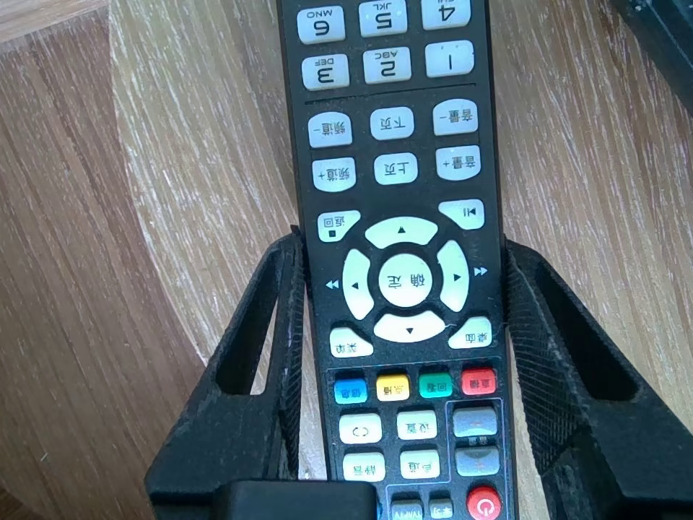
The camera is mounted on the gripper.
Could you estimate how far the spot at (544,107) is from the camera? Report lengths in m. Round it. 0.14 metres.
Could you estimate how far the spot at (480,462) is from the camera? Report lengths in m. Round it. 0.12 metres.
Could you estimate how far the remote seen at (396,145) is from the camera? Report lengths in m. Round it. 0.11 metres.
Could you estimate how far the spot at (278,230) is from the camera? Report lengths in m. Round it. 0.14 metres.
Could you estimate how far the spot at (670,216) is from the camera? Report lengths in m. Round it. 0.15 metres.
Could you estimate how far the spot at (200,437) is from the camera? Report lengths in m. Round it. 0.07 metres.
